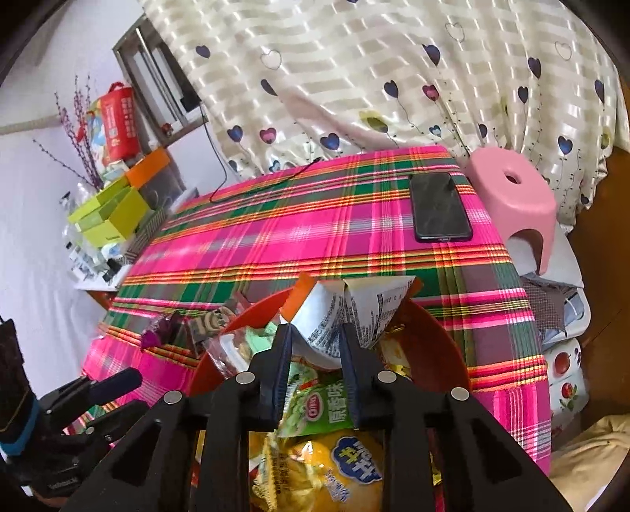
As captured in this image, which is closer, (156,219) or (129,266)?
(129,266)

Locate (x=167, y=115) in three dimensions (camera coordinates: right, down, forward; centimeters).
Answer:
(-57.2, -58.9, 67.3)

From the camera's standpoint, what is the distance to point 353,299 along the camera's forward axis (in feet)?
0.422

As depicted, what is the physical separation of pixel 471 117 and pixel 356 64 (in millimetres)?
318

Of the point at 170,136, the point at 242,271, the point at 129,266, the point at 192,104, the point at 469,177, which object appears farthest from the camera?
the point at 170,136

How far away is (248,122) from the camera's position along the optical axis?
544 mm

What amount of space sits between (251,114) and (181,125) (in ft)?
1.146

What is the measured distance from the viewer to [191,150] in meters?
0.715

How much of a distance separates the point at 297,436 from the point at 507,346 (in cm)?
18.9

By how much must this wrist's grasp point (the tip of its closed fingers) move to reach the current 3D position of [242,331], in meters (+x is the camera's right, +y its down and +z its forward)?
(-0.061, 0.016, 0.061)

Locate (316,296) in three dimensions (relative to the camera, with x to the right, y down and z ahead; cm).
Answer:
(0.1, 1.4, 11.9)

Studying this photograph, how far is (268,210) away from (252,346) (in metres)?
0.321

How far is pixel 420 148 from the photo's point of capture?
45.1cm

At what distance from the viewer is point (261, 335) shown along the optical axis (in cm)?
18.1

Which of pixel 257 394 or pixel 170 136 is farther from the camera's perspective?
pixel 170 136

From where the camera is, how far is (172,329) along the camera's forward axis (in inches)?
11.89

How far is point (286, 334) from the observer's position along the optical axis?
10.7 cm

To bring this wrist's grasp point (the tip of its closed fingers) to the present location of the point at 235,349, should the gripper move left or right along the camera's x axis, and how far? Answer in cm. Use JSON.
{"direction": "left", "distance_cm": 6.4}

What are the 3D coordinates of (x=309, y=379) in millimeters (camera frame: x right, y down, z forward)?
(-3, 79, 159)

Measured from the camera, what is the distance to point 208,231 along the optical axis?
47.6cm

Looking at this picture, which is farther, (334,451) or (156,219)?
(156,219)

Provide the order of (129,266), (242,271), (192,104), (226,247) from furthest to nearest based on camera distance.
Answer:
(192,104) → (129,266) → (226,247) → (242,271)

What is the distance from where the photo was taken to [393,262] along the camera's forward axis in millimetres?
267

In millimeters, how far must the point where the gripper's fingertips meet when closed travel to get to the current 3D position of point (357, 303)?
28

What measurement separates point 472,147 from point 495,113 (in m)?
0.127

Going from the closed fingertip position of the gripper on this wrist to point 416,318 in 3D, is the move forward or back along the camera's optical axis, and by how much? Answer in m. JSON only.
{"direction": "forward", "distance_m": 0.038}

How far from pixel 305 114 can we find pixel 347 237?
38.2 cm
